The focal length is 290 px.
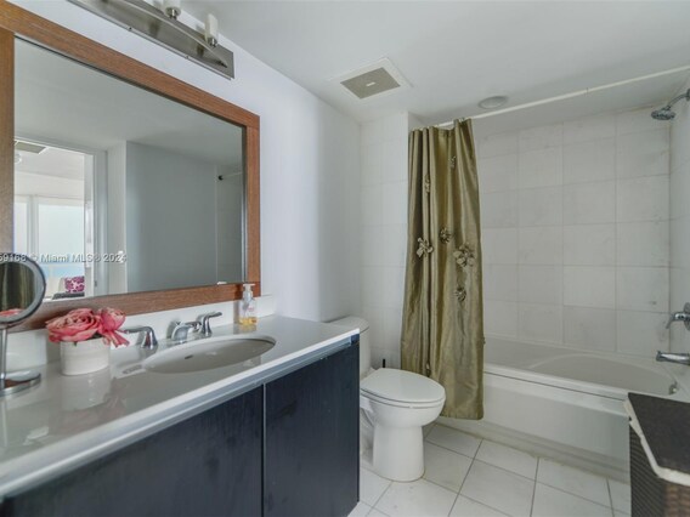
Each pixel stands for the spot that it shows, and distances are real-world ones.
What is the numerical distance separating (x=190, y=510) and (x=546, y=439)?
5.96 feet

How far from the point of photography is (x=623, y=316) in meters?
1.96

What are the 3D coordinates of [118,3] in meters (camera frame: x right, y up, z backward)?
(-0.75, 0.86, -1.03)

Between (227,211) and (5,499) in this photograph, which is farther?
(227,211)

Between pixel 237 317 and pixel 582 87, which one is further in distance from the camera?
pixel 582 87

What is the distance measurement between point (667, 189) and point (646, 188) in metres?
0.10

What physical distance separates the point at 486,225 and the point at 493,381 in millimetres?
1346

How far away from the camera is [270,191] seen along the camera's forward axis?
1572 millimetres

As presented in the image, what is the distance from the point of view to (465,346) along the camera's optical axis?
1.78m

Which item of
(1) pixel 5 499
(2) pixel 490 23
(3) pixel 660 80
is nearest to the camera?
(1) pixel 5 499

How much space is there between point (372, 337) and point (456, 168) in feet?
4.41

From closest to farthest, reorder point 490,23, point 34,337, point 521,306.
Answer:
point 34,337 < point 490,23 < point 521,306

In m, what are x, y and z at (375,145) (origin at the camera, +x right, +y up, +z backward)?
(0.24, 0.85, -2.19)

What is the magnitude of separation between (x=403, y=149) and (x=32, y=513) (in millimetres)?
2152

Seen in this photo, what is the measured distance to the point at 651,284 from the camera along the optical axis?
6.15ft

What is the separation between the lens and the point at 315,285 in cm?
186

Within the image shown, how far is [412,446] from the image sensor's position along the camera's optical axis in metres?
1.54

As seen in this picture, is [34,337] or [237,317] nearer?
[34,337]

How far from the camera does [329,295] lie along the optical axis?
1.97m

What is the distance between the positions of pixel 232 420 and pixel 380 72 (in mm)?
1723

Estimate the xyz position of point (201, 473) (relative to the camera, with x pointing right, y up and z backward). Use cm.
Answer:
(-35, -52, -73)

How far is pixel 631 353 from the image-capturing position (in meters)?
1.93

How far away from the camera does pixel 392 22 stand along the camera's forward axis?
1.24 metres
